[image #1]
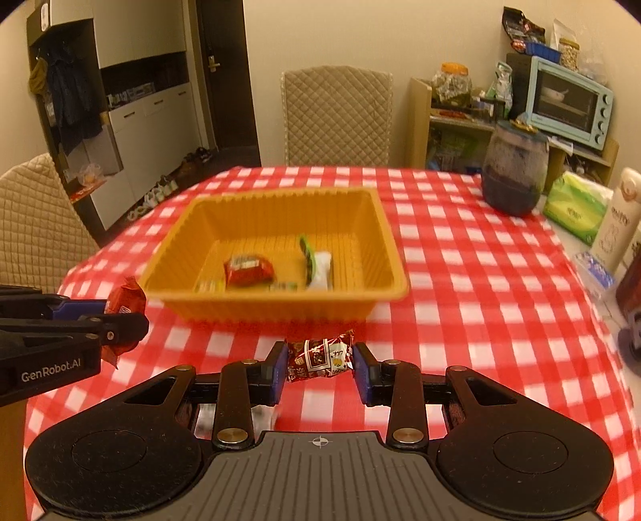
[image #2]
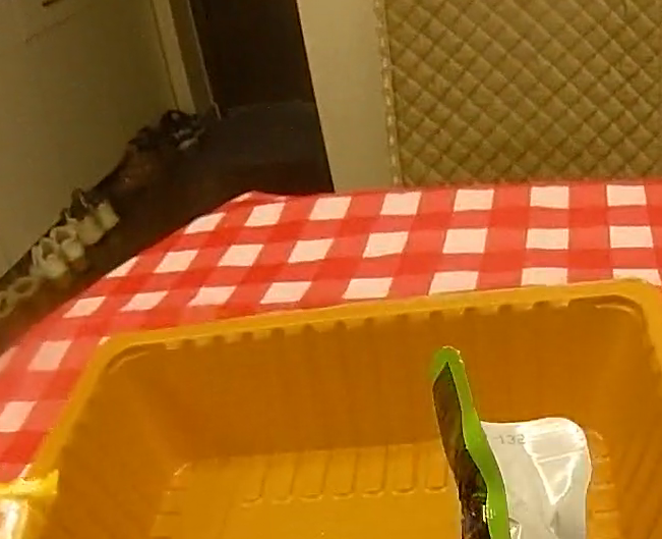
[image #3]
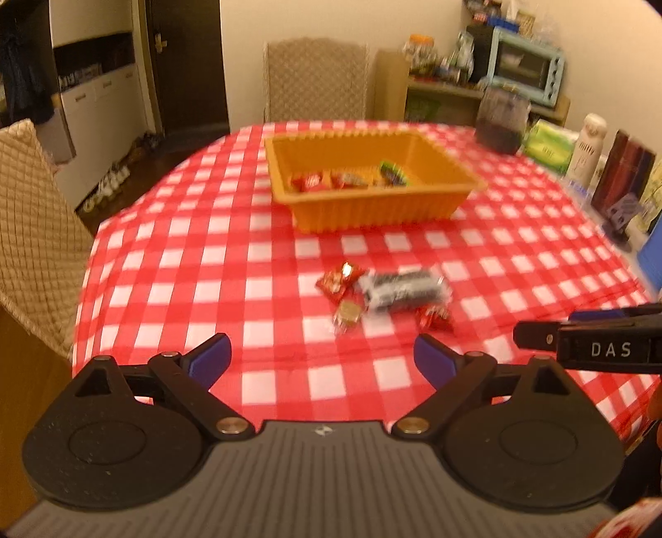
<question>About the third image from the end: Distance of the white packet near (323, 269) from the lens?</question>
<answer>Roughly 36.2 centimetres</answer>
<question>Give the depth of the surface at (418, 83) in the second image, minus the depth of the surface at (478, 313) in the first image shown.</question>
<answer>80.3 centimetres</answer>
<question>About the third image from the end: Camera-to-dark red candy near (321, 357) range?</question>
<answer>Roughly 13.9 centimetres</answer>
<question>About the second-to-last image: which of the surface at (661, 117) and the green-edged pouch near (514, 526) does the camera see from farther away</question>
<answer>The surface at (661, 117)</answer>
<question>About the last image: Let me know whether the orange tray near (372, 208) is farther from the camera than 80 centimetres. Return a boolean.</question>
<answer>False</answer>
